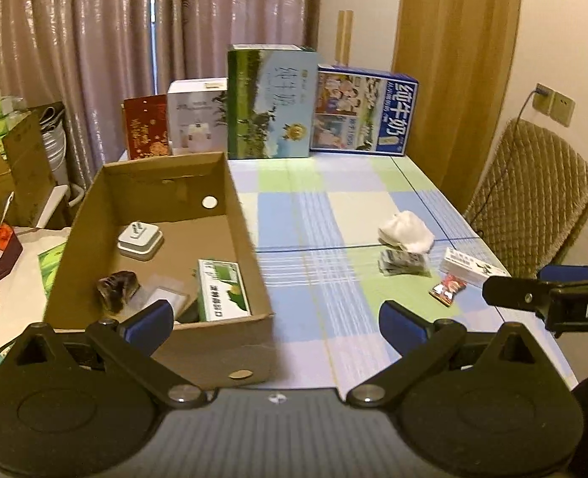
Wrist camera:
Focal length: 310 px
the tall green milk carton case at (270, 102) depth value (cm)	67
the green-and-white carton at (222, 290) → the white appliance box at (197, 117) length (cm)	46
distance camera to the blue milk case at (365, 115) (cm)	77
